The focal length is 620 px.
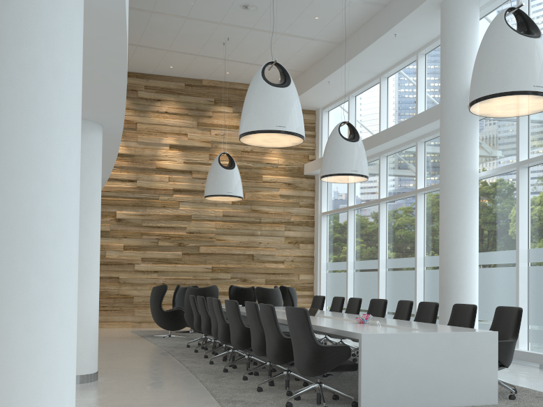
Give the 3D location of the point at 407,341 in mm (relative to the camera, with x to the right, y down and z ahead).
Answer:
(1290, 1305, 5717)

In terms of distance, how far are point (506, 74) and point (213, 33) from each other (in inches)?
355

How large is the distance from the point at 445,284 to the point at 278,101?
458 cm

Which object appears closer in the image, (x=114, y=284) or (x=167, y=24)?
(x=167, y=24)

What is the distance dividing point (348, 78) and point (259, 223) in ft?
15.1

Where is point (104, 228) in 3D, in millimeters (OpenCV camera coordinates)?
(-4285, 647, 16050)

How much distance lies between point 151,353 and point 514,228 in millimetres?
6384

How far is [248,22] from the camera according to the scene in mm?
13542

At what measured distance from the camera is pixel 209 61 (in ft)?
52.1

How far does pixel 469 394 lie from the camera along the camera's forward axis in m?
5.84

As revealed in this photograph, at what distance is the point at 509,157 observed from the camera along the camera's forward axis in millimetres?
10443

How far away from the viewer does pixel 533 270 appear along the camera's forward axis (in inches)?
378

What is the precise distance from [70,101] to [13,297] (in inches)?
47.4

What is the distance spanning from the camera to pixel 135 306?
16021mm

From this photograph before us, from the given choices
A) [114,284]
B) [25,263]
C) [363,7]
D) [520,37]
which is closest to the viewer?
[25,263]

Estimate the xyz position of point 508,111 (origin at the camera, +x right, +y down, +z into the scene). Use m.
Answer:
(2.56, -0.99, 6.75)

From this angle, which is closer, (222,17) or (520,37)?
(520,37)

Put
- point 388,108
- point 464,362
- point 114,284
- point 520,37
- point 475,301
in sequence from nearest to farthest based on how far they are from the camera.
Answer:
point 464,362 < point 520,37 < point 475,301 < point 388,108 < point 114,284

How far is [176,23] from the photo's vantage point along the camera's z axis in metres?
13.7

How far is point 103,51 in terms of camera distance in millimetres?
5343

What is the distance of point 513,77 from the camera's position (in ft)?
20.4

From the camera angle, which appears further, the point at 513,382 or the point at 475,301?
the point at 475,301

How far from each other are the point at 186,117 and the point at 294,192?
3.57m
